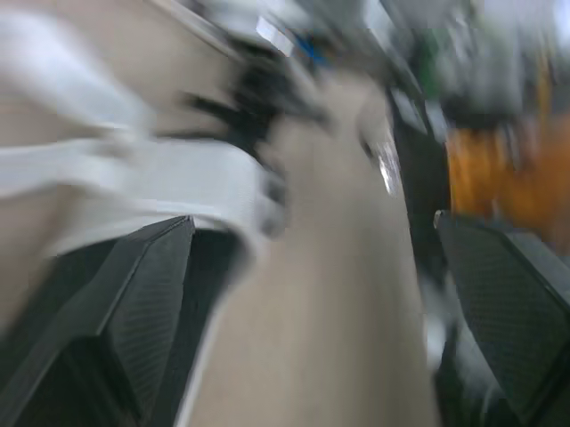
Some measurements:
Camera-to-point at (x=329, y=363) range? (Unit: m) Leave out the unit.
0.223
The point at (x=270, y=362) from the point at (x=157, y=272), distance? (Unit: m) Leave out the unit.
0.156
Is the distance from the camera to the point at (x=157, y=272) smaller than the distance from the camera to the point at (x=228, y=411)?
Yes
Give me the range from the camera to the point at (x=300, y=270). (Unit: m) Leave out the unit.
0.266
In this picture, how far from the camera is the point at (x=443, y=217)? (Unit: m) Leave out the unit.
0.099
Is the point at (x=372, y=175) set back farther from the camera than the point at (x=270, y=362)?
Yes
How far do you reckon the point at (x=228, y=411) is from the point at (x=372, y=175)? (Unit: m) Leave out the unit.
0.291
